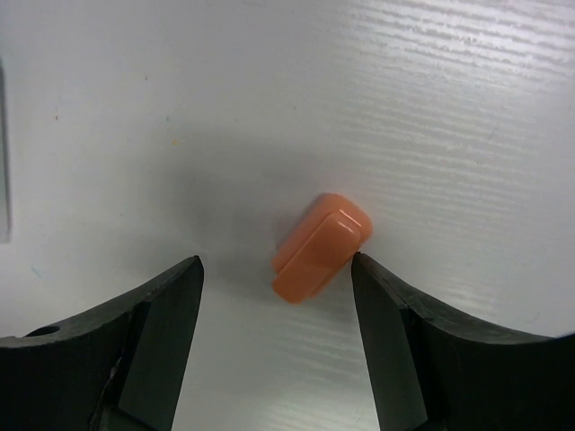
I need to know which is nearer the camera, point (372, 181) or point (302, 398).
point (372, 181)
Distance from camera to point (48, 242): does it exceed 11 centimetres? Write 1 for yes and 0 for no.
1
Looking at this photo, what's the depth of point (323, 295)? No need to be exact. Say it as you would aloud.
sixteen centimetres
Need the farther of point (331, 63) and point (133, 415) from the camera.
point (331, 63)
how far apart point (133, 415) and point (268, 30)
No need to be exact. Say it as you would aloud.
thirteen centimetres
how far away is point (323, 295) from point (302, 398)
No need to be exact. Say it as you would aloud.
six centimetres
